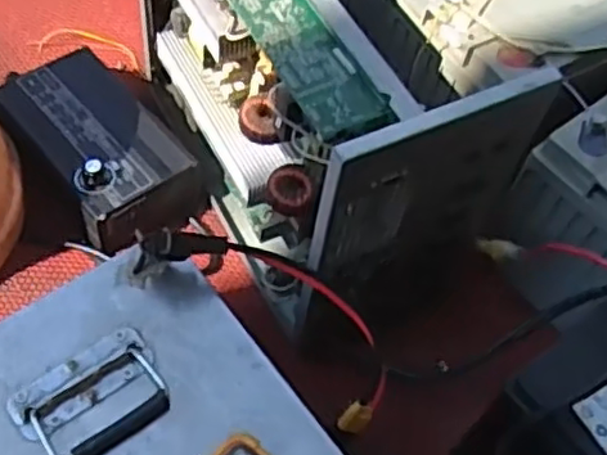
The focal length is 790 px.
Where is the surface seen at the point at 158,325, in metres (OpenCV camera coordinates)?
(-0.115, 0.077, 0.616)

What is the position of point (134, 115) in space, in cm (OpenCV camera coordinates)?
(-18.7, -12.3, 85.1)

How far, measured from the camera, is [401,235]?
67.6 cm

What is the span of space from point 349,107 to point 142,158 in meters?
0.313

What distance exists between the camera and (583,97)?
2.430 ft

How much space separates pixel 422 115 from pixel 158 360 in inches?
10.54

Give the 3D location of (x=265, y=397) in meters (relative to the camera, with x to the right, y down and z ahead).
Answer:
(-0.030, 0.126, 0.586)

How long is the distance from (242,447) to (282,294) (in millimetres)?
299

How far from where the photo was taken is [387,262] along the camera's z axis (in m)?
0.717

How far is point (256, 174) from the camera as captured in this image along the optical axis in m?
0.743

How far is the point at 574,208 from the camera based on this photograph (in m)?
0.726

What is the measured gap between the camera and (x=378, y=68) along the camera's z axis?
0.585 metres

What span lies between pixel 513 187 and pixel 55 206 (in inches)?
22.31

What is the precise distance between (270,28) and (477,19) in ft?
0.849

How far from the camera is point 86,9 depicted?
3.371 feet

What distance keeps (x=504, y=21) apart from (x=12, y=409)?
56.6 cm

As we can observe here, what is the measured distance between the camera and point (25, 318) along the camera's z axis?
60.7 centimetres

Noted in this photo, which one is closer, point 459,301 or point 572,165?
point 572,165

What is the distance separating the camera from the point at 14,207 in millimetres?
809
